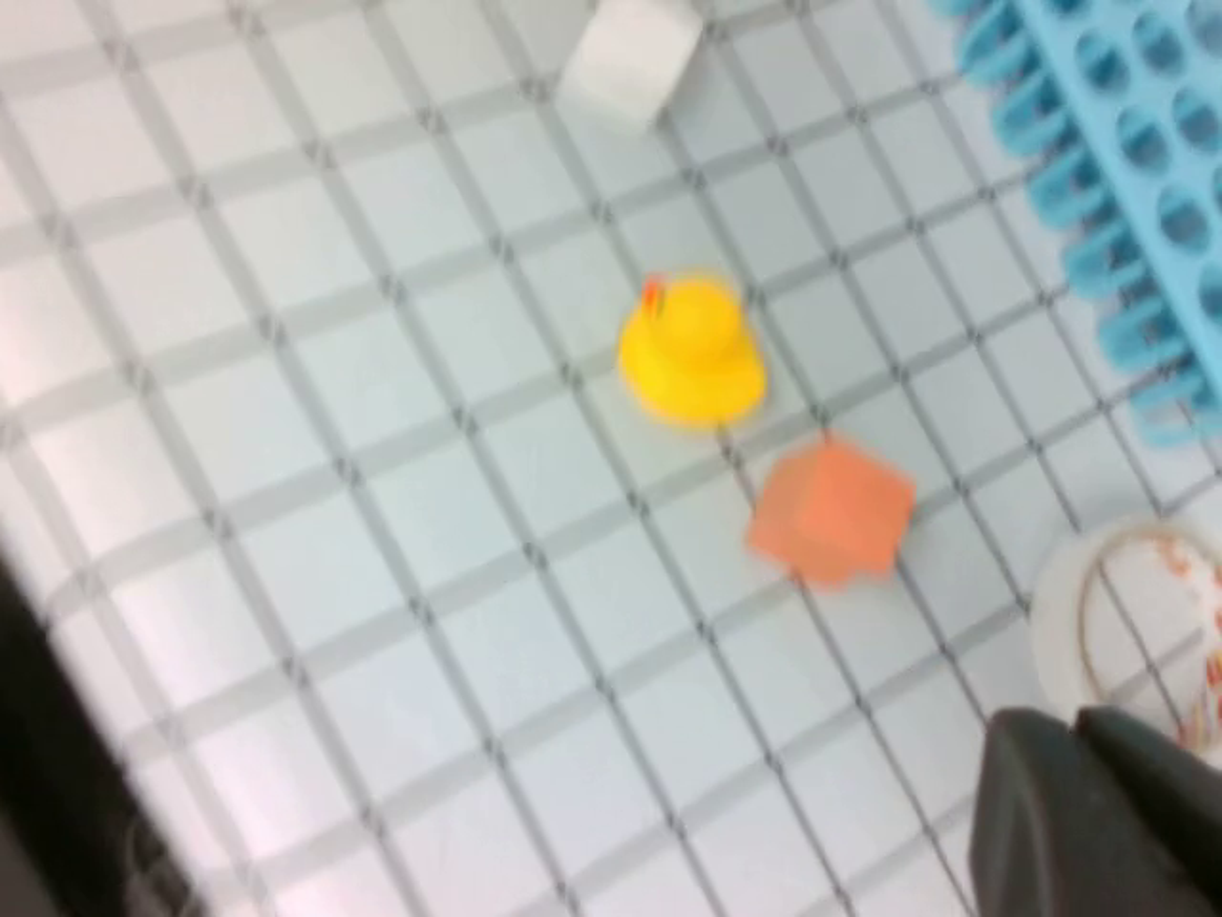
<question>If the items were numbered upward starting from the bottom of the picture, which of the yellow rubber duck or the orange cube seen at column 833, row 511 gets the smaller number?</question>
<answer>the orange cube</answer>
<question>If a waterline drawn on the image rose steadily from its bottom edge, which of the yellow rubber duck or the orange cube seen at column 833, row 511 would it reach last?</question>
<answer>the yellow rubber duck</answer>
